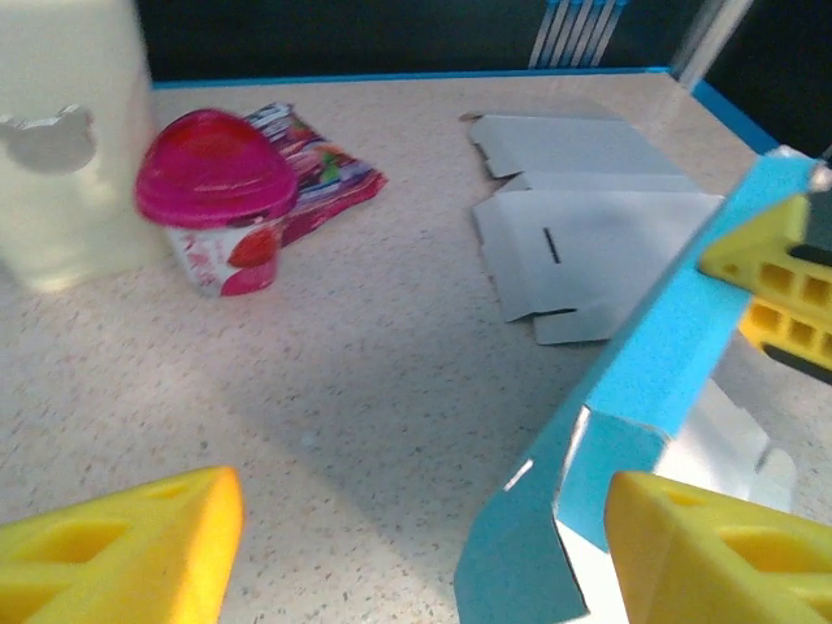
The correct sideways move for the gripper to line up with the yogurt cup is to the left.
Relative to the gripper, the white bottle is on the left.
